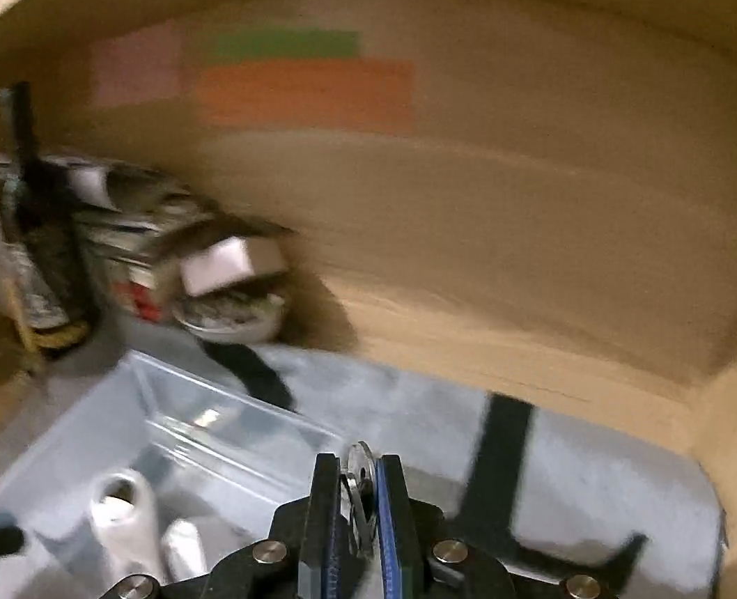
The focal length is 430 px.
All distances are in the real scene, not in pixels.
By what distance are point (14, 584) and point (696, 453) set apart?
555 mm

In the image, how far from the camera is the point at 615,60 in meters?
0.247

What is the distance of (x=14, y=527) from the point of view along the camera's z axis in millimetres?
154

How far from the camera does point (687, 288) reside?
0.966 ft

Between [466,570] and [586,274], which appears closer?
[466,570]

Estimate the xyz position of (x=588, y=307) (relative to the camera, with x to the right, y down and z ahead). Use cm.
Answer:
(19.1, 0.1, 34.1)

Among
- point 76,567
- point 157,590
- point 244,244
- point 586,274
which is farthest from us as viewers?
point 244,244

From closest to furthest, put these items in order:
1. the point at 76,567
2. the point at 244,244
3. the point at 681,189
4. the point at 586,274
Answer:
the point at 76,567, the point at 681,189, the point at 586,274, the point at 244,244

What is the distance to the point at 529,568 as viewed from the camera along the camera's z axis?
0.218m

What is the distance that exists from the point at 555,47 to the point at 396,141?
0.504ft

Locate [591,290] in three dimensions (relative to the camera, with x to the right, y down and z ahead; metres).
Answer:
(0.190, -0.013, 0.334)

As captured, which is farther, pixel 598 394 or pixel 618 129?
pixel 598 394

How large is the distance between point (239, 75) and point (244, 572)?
406mm

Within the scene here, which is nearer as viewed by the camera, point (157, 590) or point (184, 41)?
point (157, 590)

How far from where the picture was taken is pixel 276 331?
0.458 metres

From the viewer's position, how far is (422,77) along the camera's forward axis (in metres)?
0.310

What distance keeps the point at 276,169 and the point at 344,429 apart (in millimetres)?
245

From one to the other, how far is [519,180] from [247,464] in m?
0.294

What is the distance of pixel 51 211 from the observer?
0.286 metres

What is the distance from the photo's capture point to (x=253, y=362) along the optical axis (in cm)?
36.3

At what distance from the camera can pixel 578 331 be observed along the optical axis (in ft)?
1.159

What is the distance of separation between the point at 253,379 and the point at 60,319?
19.0 cm

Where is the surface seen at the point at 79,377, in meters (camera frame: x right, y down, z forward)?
(-0.271, 0.064, 0.332)
